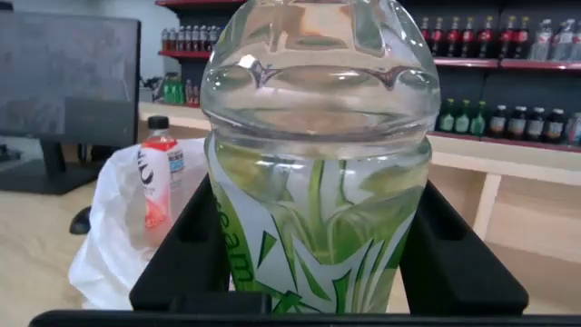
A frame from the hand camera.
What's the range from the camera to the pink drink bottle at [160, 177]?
17.4 inches
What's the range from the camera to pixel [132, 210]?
19.2 inches
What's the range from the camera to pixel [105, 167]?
18.6 inches
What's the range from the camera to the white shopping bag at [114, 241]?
16.4 inches
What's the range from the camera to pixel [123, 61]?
26.8 inches
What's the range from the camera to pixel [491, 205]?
19.0 inches
